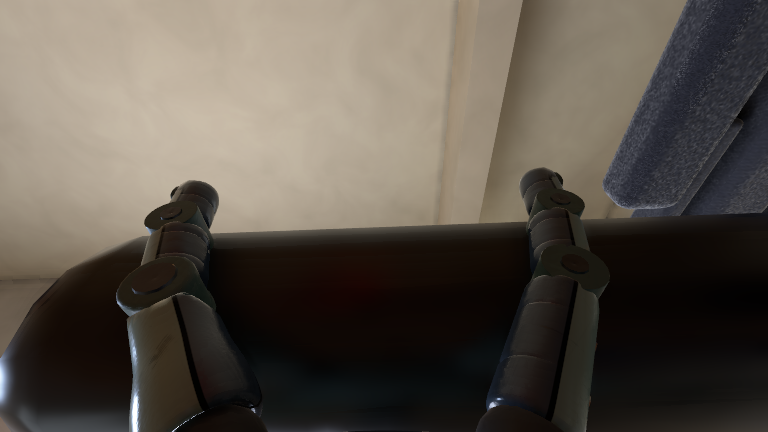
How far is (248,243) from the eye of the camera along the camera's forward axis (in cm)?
8.4

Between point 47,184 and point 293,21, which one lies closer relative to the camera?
point 293,21

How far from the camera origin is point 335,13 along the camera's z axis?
1592mm

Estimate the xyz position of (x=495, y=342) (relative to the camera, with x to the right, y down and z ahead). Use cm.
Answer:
(2.2, 2.5, 6.3)

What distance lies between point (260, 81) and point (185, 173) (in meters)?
0.878

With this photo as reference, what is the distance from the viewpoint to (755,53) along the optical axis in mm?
725

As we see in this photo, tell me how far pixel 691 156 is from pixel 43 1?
273.6cm

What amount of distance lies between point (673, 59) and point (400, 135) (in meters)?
1.360

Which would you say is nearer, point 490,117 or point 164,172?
point 490,117

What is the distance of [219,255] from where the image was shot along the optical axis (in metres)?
0.079

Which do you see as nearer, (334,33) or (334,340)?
(334,340)

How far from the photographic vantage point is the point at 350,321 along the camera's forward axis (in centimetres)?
6.6

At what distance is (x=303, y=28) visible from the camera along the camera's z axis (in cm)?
163.0

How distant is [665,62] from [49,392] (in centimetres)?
119.2

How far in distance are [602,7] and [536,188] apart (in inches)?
83.54

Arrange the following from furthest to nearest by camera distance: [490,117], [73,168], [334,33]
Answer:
[73,168] > [334,33] > [490,117]

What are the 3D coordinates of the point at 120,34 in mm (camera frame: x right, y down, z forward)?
(-1354, -932, 1631)

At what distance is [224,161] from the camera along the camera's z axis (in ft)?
6.883

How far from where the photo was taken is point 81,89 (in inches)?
70.71

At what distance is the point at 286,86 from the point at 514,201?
5.688 feet

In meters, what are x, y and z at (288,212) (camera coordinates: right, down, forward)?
(-0.714, -0.026, 2.374)

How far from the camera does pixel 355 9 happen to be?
5.192ft

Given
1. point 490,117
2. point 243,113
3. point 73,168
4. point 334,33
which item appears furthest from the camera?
point 73,168
